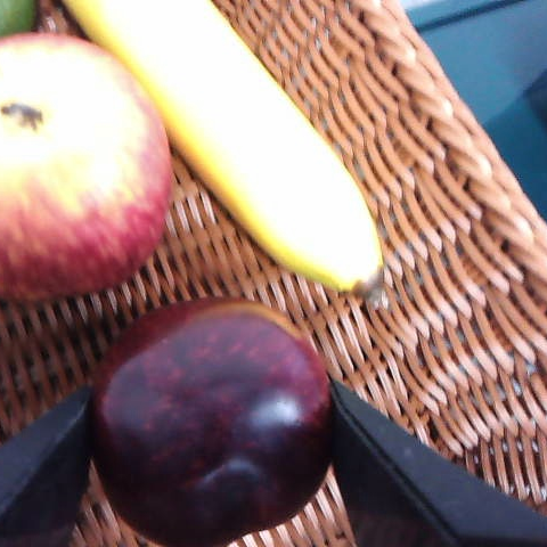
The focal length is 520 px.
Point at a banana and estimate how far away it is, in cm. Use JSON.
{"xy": [239, 148], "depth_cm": 15.7}
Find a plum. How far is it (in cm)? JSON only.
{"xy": [214, 418], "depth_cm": 10.0}
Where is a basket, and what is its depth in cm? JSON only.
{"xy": [478, 308], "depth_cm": 15.3}
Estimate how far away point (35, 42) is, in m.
0.134
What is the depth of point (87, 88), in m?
0.128
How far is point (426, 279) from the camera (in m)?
0.163
